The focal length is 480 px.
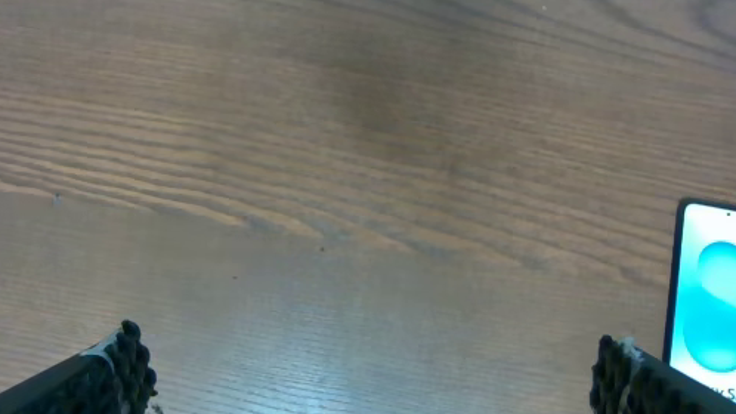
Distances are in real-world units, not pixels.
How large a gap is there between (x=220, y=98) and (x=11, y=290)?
0.724ft

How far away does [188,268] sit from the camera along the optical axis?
379 mm

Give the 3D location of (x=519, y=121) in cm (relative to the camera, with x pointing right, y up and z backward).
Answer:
(12.7, 7.1, -39.9)

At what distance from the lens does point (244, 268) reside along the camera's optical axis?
0.379 m

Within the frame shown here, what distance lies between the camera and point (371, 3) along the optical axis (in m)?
0.411

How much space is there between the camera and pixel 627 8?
1.359 ft

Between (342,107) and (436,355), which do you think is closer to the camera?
(436,355)

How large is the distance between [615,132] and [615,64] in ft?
0.200

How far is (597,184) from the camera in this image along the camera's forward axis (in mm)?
393

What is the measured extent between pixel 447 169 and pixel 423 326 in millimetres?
126

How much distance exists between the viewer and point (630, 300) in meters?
0.380

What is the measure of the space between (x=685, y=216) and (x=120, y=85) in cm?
47.6

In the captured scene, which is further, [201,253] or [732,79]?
[732,79]

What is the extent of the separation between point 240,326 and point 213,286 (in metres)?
0.037

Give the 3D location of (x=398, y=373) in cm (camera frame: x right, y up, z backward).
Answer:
(2.3, -12.8, -37.1)

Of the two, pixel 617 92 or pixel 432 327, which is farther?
pixel 617 92

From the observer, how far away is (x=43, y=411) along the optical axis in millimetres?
72

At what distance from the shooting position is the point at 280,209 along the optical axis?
1.266 feet

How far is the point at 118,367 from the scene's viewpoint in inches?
3.62

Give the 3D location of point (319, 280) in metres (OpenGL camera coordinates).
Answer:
(-0.038, -0.057, -0.379)

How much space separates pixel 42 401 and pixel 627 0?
0.490m
